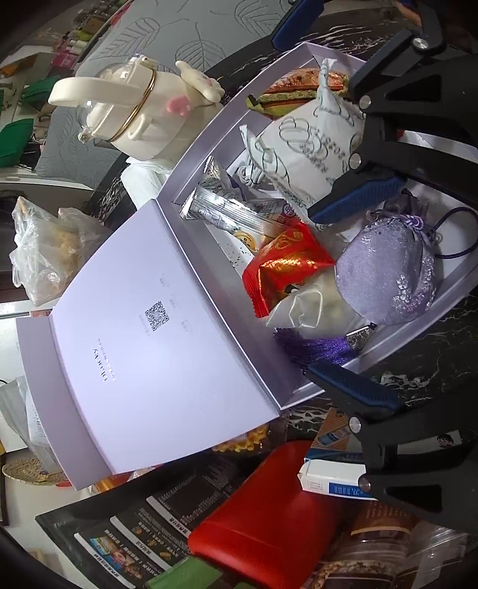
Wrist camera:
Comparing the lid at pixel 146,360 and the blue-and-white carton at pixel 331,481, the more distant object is the lid.
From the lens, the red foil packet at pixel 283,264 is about 5.3 inches away.
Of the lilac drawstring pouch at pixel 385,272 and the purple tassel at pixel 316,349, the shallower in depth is the lilac drawstring pouch.
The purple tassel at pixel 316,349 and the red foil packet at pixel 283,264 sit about 2.4 inches from each other.
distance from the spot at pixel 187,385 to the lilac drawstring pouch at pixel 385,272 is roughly 6.0 inches
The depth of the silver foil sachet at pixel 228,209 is 6.2 inches.
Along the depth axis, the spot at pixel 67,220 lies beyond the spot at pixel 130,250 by 3.1 inches.
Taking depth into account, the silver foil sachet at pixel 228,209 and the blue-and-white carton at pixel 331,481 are 7.9 inches apart.
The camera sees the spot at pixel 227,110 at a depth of 5.8 inches.
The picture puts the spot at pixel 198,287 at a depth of 6.5 inches.
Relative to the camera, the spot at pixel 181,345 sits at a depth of 6.4 inches.
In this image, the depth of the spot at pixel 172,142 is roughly 6.2 inches.
